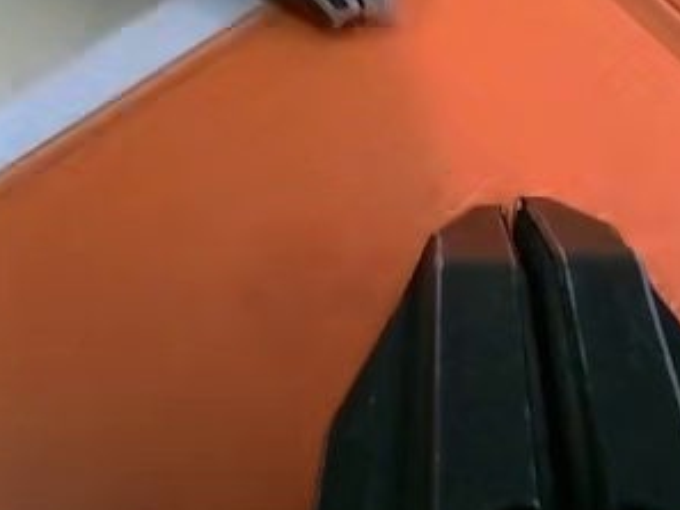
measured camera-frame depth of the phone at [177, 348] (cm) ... 10.1
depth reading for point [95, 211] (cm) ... 11.1
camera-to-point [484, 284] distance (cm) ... 7.0
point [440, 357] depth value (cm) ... 6.4
